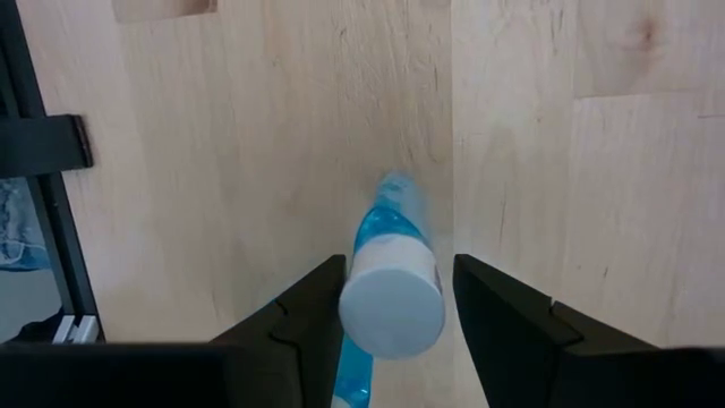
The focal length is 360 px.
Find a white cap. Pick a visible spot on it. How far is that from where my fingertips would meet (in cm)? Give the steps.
Where the fingertips would meet: pixel (399, 266), depth ≈ 10.9 cm
White cap: pixel (391, 299), depth ≈ 8.7 cm
Ahead = object depth − fingertip depth = 8.7 − 10.9 = -2.2 cm
Right of the fingertips ≈ -0.4 cm
Down from the fingertips ≈ 0.4 cm
Straight-line distance = √(ahead² + right² + down²) = √((-2.2)² + (-0.4)² + 0.4²) = 2.3 cm
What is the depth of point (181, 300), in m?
0.189
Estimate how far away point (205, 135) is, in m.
0.167
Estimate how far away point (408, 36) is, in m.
0.147
